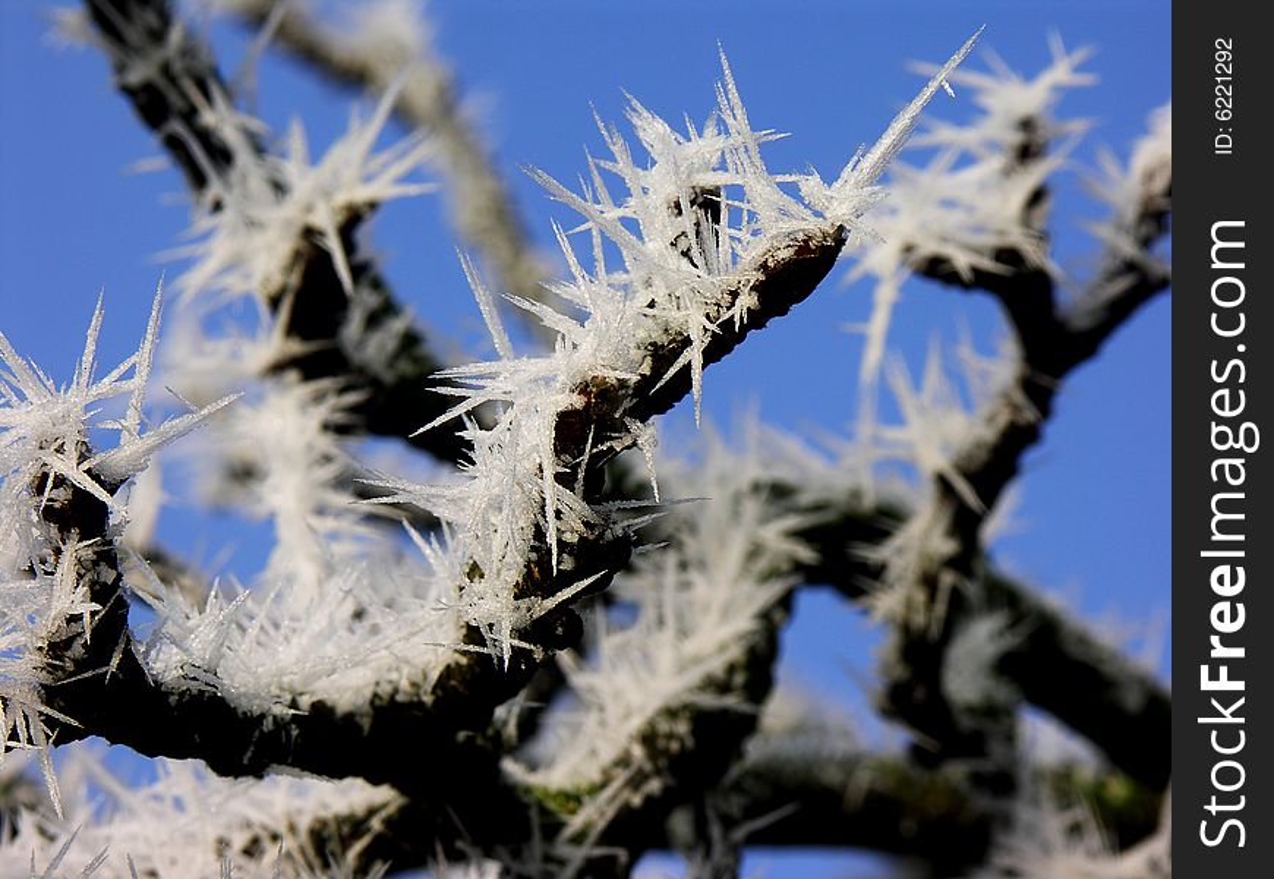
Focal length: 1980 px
Please report the distance between the lens and the frost-covered branch at <999, 449>. (in mm) Tell me briefly.
=> Close to 357 mm.
